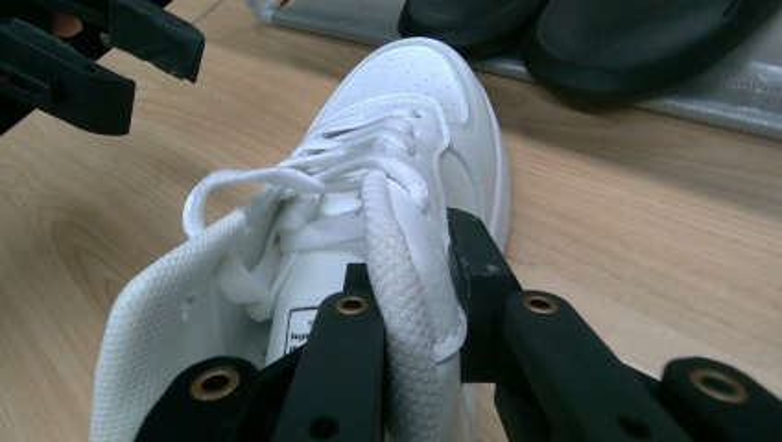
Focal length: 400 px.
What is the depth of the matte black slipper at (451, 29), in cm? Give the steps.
True size ≈ 7.4 cm
Opposite edges: (399, 29), (524, 29)
Size in pixels = 524 − 399 = 125 px
Depth = focal length × true size / size in pixels = 400 × 7.4 / 125 = 23.7 cm
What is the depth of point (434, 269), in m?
0.080
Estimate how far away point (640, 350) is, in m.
0.151
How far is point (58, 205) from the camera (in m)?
0.294
